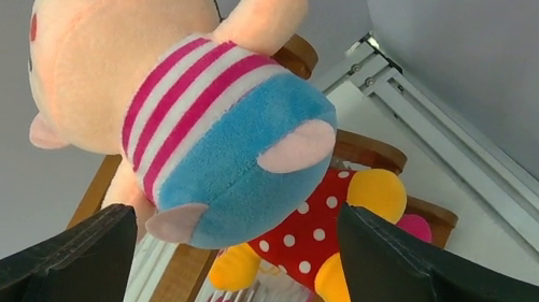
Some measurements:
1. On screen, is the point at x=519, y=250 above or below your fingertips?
below
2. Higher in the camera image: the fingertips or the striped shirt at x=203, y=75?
the striped shirt at x=203, y=75
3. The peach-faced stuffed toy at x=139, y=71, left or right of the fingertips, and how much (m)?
0.038 m left
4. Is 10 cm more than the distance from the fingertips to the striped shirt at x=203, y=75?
yes
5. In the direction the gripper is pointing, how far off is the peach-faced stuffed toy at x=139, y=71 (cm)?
5.9 cm
